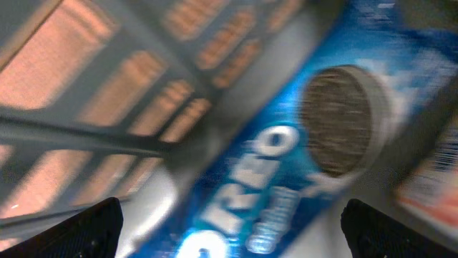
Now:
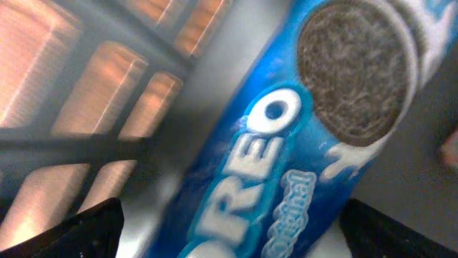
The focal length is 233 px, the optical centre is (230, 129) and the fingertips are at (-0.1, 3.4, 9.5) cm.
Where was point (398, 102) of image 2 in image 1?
[365, 149]
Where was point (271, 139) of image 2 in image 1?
[270, 160]
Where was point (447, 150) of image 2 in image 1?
[398, 192]
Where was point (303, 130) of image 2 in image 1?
[296, 158]
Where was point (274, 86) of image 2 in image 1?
[278, 122]
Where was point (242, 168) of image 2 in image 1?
[244, 179]
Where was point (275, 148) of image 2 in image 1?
[272, 168]
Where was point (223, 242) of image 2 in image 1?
[220, 232]
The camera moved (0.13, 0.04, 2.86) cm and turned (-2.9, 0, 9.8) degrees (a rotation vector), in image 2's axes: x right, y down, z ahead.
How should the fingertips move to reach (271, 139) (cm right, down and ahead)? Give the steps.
Same point in image 1: (270, 160)
Lens distortion: small
With the camera's turn undone = (270, 160) rotated by (2.9, 0, -9.8) degrees = (273, 141)
Parallax in x = 273 − 271 = 2 px, too small to triangulate
Depth by eye ≈ 8.7 cm
Right of the camera = (x − centre x) × depth / focal length = (271 − 230) × 8.7 / 233 = 1.5 cm
Down from the camera = (y − centre y) × depth / focal length = (139 − 129) × 8.7 / 233 = 0.4 cm
Offset = (right, down, depth) − fingertips = (1.5, 0.4, 8.7) − (-0.1, 3.4, 9.5) = (1.6, -3.0, -0.8) cm
Between the fingers? no
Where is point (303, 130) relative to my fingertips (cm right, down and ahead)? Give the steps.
Same point in image 1: (296, 158)
Lens distortion: small
With the camera's turn undone = (296, 158) rotated by (2.9, 0, -9.8) degrees = (299, 135)
Parallax in y = 135 − 130 = 5 px, too small to triangulate
Depth by eye ≈ 8.6 cm
Right of the camera = (x − centre x) × depth / focal length = (303 − 230) × 8.6 / 233 = 2.7 cm
Down from the camera = (y − centre y) × depth / focal length = (130 − 129) × 8.6 / 233 = 0.0 cm
Offset = (right, down, depth) − fingertips = (2.7, 0.0, 8.6) − (-0.1, 3.4, 9.5) = (2.8, -3.4, -0.9) cm
Between the fingers? no
